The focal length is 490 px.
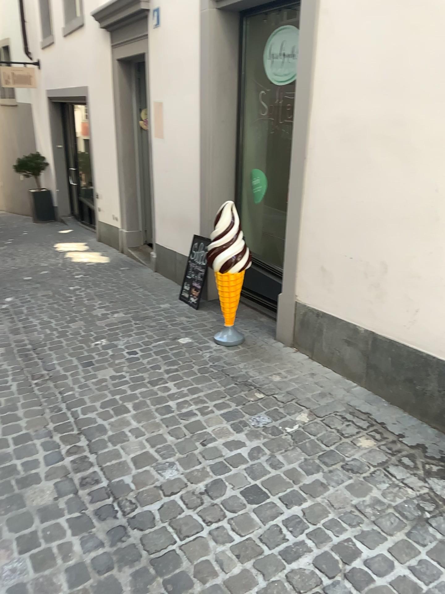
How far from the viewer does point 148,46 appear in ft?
15.9

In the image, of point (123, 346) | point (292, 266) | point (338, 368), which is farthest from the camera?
point (123, 346)

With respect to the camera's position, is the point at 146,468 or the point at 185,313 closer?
the point at 146,468

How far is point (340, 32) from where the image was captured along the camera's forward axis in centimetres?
246

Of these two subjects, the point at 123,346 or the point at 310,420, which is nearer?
the point at 310,420

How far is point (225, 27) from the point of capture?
370cm

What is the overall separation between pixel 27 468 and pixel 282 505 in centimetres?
109

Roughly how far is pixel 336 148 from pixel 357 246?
527 millimetres

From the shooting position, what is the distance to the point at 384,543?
1681 mm

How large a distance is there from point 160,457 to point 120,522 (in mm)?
383

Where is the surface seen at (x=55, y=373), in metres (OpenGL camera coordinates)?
(-1.02, -0.47, -3.00)

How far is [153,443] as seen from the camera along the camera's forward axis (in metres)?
2.26

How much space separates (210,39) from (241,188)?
1.15 metres

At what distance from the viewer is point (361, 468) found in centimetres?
204

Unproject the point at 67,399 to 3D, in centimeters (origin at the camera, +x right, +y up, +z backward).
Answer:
(-84, -56, -267)

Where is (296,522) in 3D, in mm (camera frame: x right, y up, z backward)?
(264, -818, -1784)

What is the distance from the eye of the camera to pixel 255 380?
2.83 meters

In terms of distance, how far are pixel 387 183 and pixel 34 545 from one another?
208 cm

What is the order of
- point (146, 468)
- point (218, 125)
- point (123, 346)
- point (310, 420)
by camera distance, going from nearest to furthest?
1. point (146, 468)
2. point (310, 420)
3. point (123, 346)
4. point (218, 125)

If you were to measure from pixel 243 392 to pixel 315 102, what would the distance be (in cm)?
163

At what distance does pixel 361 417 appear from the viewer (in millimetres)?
2395

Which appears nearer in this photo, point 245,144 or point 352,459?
point 352,459

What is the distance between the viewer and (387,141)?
2289mm
